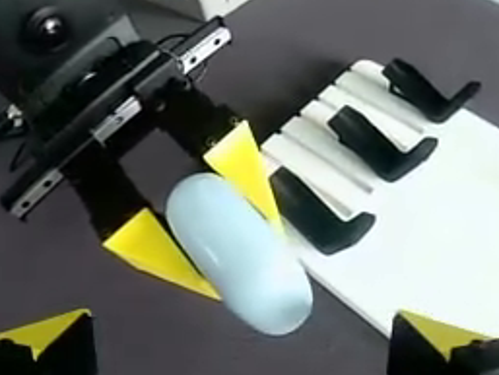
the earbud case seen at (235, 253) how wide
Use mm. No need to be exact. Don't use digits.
twenty-three millimetres
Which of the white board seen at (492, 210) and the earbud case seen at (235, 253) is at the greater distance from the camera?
the white board
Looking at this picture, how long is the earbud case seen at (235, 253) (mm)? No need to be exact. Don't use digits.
fifty-two millimetres
